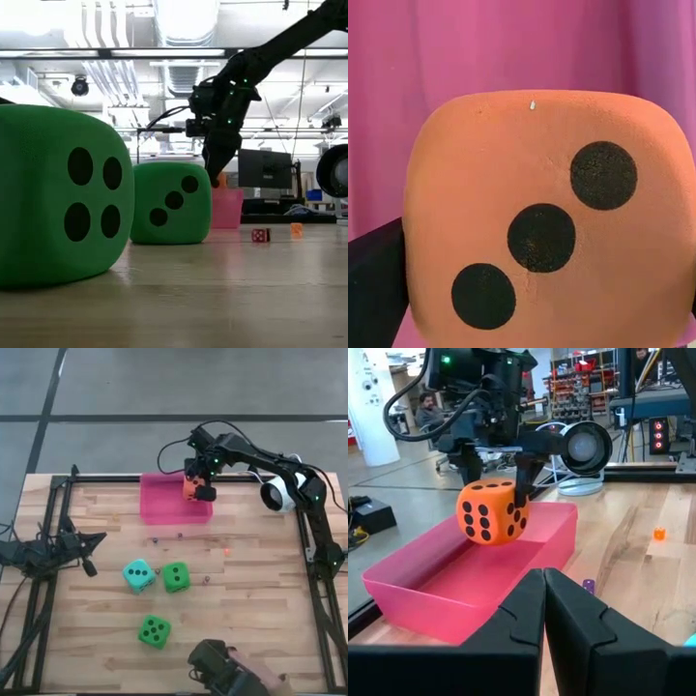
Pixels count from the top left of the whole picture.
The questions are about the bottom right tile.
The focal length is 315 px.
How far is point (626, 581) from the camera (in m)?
0.381
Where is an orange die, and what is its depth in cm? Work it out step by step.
Pixel: (491, 511)
Endpoints: (456, 511), (529, 511)
Span in pixels = 529 - 456 = 73 px
Real span ~ 10.2 cm
Depth = focal length * real span / span in pixels = 315 * 10.2 / 73 = 44.0 cm
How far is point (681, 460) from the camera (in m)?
0.717
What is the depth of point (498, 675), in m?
0.036
